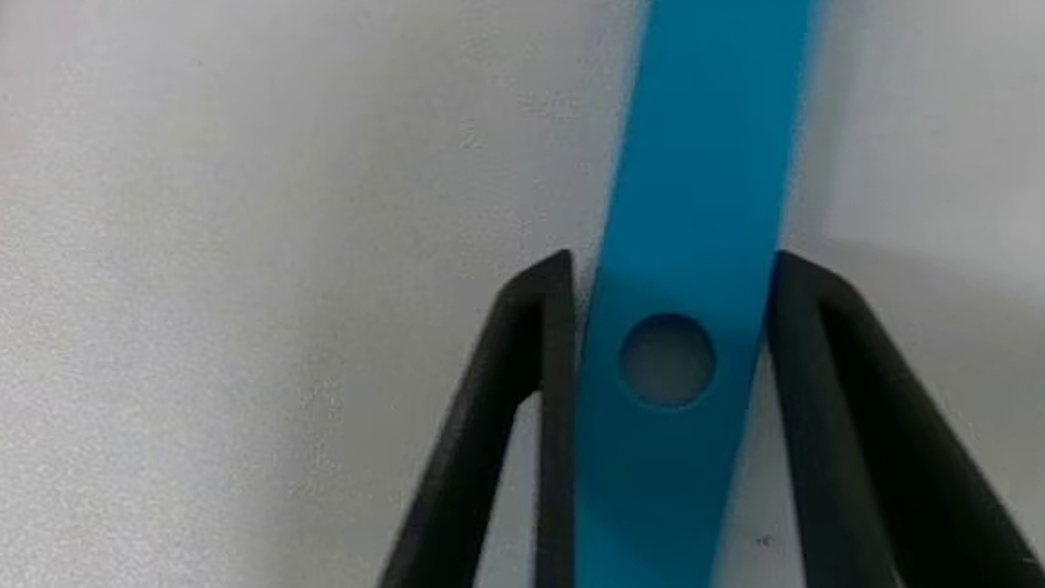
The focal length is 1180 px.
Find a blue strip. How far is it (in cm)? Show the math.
Position in the image: (713, 138)
Endpoints: (590, 307), (761, 339)
Size in pixels = √((761 - 590)² + (339 - 307)²) = 174 px
Real size ≈ 1.8 cm
Distance from the camera = focal length × real size / size in pixels = 1180 × 1.8 / 174 = 12.2 cm
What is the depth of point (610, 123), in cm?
13.1
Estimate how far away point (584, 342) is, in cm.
12.2
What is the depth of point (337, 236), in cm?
13.1
